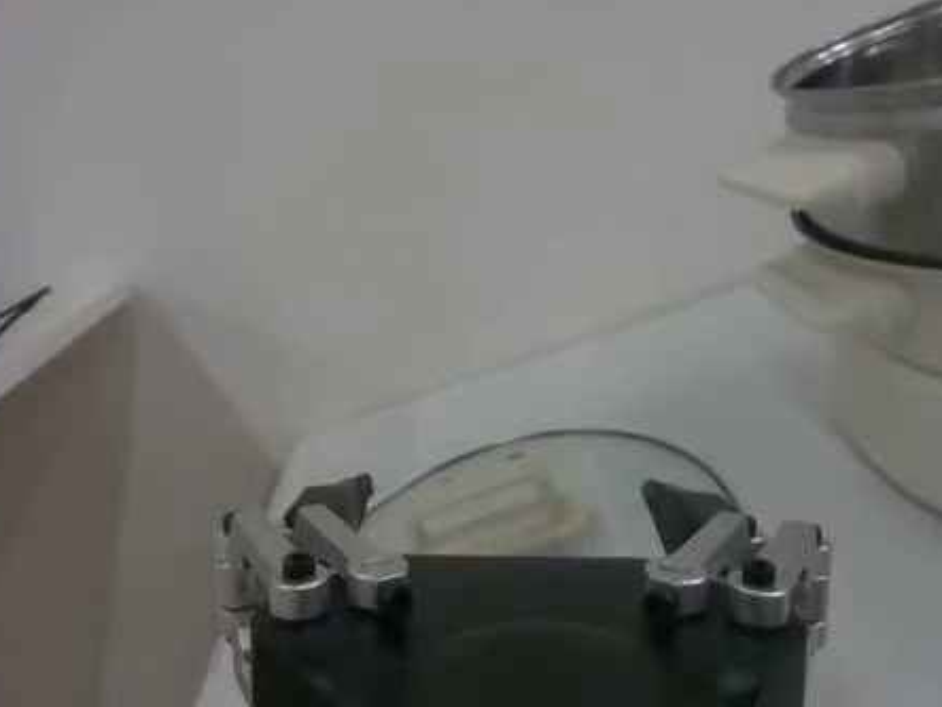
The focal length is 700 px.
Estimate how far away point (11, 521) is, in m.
0.707
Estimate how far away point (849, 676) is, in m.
0.291
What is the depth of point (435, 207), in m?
0.621
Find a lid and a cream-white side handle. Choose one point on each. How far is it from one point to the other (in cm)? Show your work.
Lid: at (533, 495), depth: about 39.0 cm
Cream-white side handle: at (811, 173), depth: about 28.4 cm
Offset in the image plane: about 19.0 cm
Depth offset = 39.0 - 28.4 = 10.6 cm
Distance = sqrt(offset in the image plane^2 + depth offset^2) = sqrt(19.0^2 + 10.6^2) = 21.8 cm
